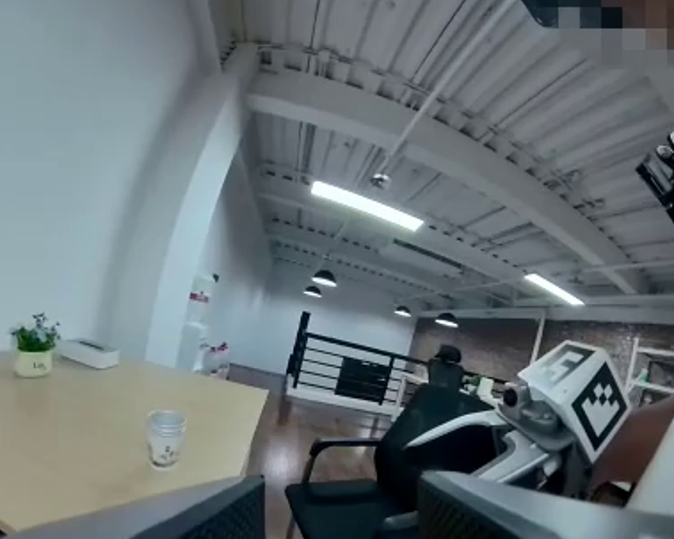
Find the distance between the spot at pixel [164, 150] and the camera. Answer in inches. 59.3 inches.
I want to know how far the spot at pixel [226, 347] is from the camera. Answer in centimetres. 319.6 centimetres.
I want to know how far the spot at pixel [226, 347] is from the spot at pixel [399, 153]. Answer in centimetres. 293.0 centimetres.
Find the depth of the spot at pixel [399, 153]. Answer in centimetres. 234.6 centimetres.
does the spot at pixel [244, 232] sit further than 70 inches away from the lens Yep.
